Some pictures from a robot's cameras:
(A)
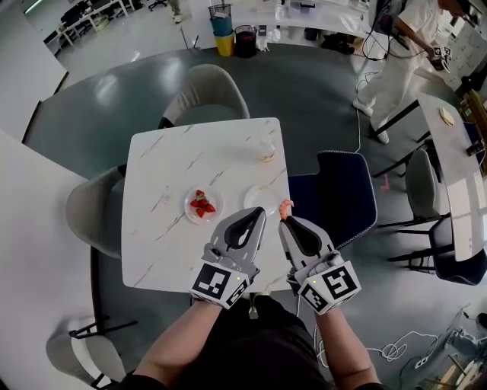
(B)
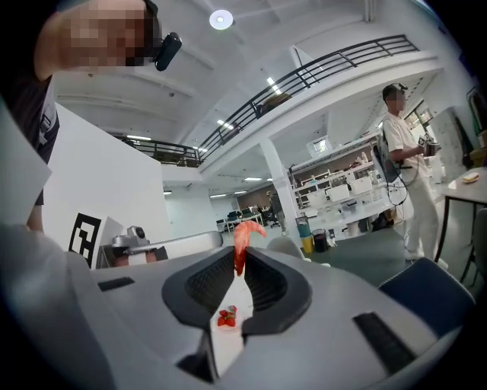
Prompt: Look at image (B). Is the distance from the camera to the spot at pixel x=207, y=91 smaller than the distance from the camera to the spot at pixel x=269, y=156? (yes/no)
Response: no

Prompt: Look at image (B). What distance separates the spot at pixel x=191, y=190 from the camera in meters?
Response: 4.69 m

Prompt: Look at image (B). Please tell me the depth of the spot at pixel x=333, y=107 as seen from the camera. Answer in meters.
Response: 1.48 m

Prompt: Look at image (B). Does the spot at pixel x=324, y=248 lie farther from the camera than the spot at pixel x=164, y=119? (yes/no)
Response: no

